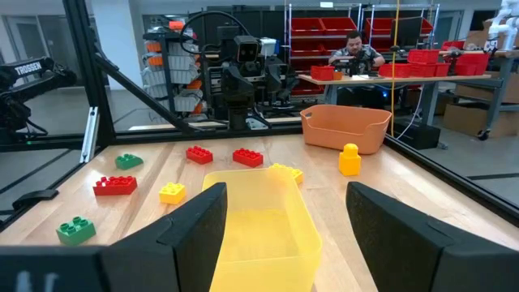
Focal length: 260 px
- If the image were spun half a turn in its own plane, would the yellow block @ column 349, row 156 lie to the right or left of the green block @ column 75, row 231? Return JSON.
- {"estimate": "left"}
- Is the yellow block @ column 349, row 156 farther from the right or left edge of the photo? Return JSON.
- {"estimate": "left"}
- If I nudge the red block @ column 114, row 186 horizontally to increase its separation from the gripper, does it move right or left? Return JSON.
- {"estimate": "left"}
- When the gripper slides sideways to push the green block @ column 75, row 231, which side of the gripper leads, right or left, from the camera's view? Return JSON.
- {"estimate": "left"}
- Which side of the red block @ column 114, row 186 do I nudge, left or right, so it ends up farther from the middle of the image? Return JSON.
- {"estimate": "right"}
